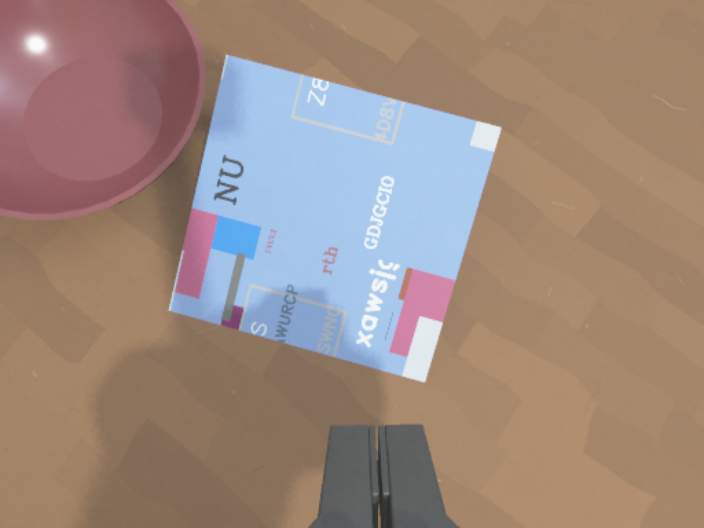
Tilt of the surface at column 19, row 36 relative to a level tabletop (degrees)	48
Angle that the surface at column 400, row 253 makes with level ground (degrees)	20
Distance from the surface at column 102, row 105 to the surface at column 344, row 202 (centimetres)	14.3
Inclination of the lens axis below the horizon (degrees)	77
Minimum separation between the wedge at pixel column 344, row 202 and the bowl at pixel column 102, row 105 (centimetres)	0.5
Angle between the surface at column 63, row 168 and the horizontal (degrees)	1
